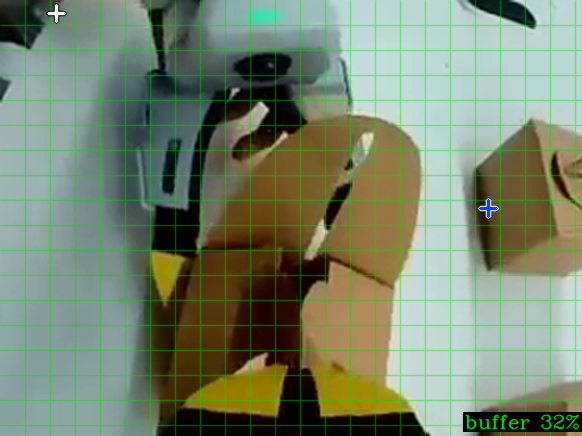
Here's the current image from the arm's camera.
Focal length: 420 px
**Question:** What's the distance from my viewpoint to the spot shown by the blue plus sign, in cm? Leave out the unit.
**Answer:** 32.0

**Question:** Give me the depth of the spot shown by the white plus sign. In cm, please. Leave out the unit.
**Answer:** 31.5

